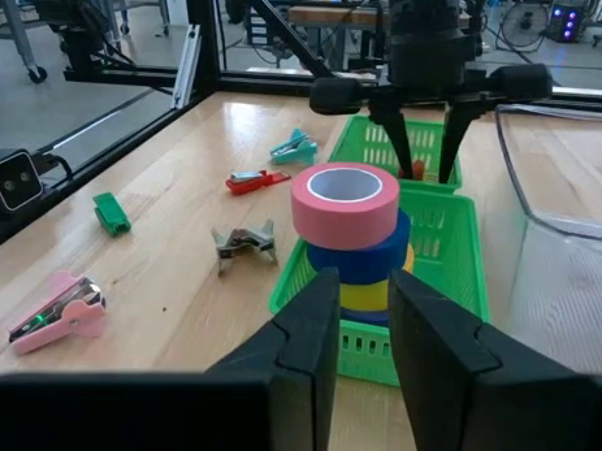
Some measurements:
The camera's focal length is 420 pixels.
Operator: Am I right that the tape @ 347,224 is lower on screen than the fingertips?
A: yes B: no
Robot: B
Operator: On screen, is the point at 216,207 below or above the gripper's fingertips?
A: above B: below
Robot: A
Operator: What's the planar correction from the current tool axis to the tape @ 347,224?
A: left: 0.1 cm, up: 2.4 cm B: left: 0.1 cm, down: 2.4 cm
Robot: B
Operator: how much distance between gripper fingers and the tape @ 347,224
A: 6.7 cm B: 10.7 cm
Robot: B
